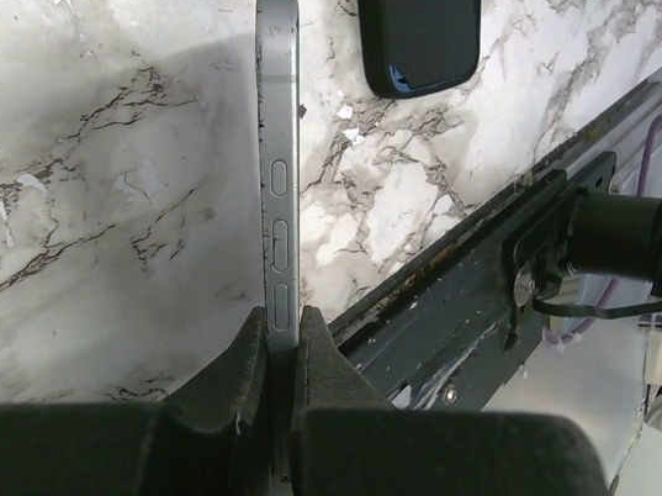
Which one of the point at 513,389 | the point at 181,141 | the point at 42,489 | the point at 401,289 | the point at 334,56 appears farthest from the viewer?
the point at 513,389

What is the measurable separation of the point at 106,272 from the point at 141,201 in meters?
0.023

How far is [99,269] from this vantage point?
13.7cm

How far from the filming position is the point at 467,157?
273mm

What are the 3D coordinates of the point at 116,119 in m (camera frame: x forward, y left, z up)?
(0.133, 0.060, 0.036)

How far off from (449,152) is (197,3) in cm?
15.5

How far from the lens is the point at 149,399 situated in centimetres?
15.6

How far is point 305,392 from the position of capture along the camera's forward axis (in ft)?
0.270

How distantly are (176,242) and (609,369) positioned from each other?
0.590 metres

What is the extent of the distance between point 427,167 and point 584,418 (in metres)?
0.443

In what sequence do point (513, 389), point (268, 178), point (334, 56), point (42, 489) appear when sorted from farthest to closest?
point (513, 389) > point (334, 56) > point (268, 178) > point (42, 489)

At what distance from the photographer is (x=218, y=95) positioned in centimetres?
15.5

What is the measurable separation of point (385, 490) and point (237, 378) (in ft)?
0.206

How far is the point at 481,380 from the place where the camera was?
33.1 centimetres

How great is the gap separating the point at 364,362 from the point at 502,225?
5.72 inches

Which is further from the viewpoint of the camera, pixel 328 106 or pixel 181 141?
pixel 328 106

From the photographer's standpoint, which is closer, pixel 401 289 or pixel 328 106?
pixel 328 106

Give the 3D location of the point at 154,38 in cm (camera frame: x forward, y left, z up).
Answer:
(13.7, 5.1, 6.0)

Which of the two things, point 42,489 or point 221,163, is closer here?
point 42,489

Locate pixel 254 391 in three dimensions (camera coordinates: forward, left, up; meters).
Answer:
(0.083, 0.013, -0.025)

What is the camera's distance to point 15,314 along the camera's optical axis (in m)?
0.123

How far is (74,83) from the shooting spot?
0.406 feet

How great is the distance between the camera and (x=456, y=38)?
0.737ft
